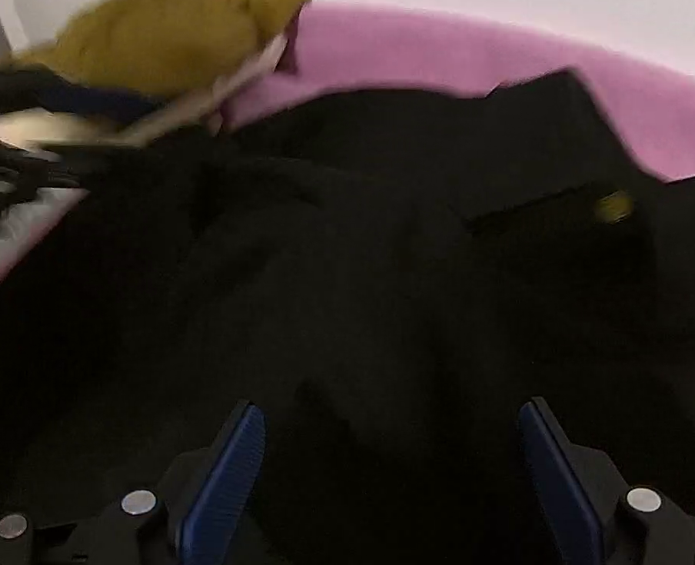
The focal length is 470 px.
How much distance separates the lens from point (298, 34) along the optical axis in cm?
39.1

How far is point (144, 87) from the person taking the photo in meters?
0.293

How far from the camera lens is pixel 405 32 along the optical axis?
13.07 inches

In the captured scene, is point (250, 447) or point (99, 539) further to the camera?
point (250, 447)

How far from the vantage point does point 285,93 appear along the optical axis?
0.338 meters

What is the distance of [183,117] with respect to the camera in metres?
0.296

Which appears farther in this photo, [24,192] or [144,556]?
[24,192]

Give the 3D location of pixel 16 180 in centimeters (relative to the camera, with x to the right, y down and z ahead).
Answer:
(-15.5, -4.8, 17.7)

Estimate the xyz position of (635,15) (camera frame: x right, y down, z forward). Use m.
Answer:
(0.180, -0.174, 0.226)

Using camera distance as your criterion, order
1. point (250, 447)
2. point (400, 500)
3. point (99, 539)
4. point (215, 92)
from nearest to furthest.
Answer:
1. point (99, 539)
2. point (250, 447)
3. point (400, 500)
4. point (215, 92)

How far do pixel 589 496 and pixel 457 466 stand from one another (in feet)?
0.238

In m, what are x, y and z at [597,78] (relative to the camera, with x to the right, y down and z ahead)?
(0.155, -0.131, 0.248)

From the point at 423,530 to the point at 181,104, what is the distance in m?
0.295

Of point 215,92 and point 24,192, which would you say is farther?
point 215,92

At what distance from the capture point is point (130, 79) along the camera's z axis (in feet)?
0.953

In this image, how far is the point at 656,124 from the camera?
23.0cm

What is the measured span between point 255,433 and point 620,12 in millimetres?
314

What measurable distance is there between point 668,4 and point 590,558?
0.305 m

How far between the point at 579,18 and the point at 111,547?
352mm

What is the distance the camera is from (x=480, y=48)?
0.976 ft

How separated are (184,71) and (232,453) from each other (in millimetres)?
296

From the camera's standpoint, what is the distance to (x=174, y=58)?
298 millimetres

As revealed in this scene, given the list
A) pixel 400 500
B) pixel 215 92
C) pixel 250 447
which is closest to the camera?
pixel 250 447
